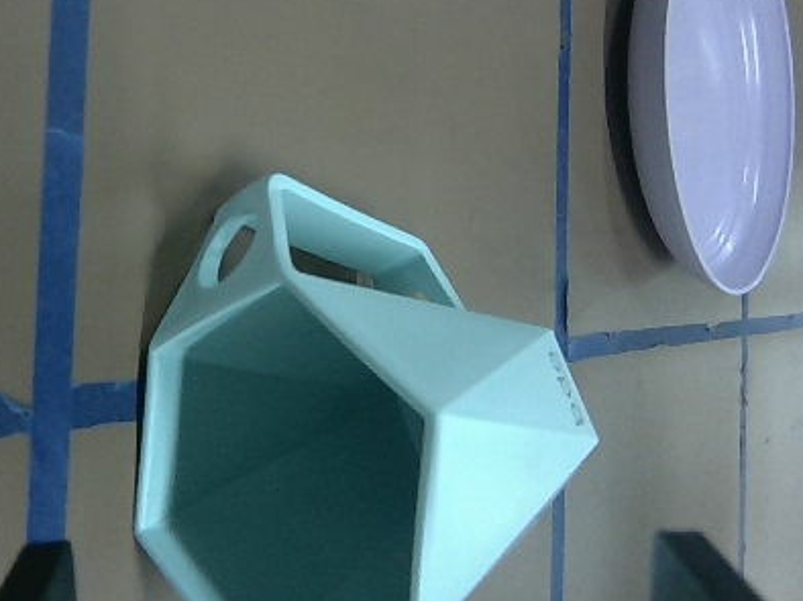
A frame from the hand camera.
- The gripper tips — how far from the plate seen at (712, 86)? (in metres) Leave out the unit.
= 0.425
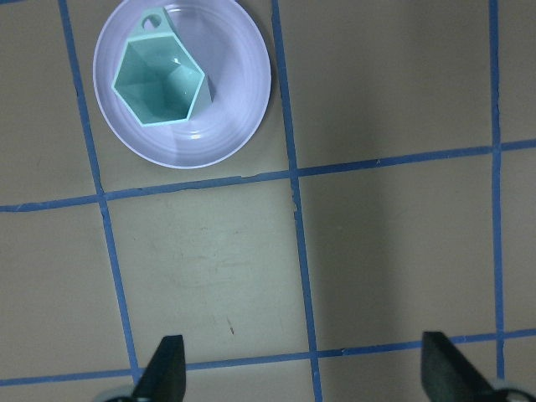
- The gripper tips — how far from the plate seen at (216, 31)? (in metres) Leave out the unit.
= 0.385
